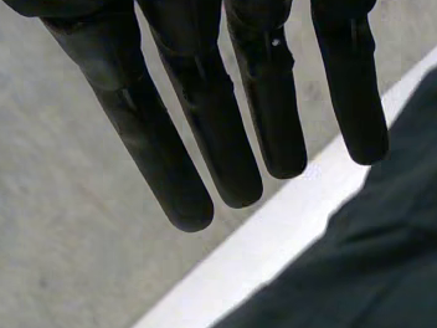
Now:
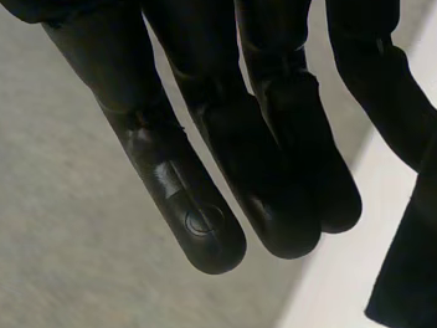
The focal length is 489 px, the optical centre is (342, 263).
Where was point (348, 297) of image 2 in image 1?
[203, 321]
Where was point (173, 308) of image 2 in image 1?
out of view
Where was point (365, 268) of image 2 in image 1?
[234, 295]
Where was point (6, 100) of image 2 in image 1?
out of view
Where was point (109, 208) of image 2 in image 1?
out of view
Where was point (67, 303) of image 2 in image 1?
out of view
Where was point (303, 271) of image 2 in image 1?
[166, 291]
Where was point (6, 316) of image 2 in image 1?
out of view
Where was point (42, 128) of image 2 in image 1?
out of view
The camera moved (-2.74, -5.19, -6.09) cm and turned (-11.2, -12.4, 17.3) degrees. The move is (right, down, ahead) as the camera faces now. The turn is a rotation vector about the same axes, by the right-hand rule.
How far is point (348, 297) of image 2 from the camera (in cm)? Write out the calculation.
Same point in image 1: (203, 321)
Lens distortion: small
With the camera's turn undone = (203, 321) rotated by (11.2, 12.4, -17.3) degrees = (320, 247)
Parallax in y = 247 - 297 = -50 px
Pixels from centre = 247 - 263 = -16 px
Depth = (focal length * move down - pixels from centre * move ahead) / parallax = (489 * (-5.19) - (-16) * (-6.09)) / (-50) = (-2537.91 - 97.44) / (-50) = -2635.35 / (-50) = 52.7 cm
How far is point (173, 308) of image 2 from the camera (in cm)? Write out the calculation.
Same point in image 1: out of view, so can't triangulate
Estimated depth: about 62.1 cm
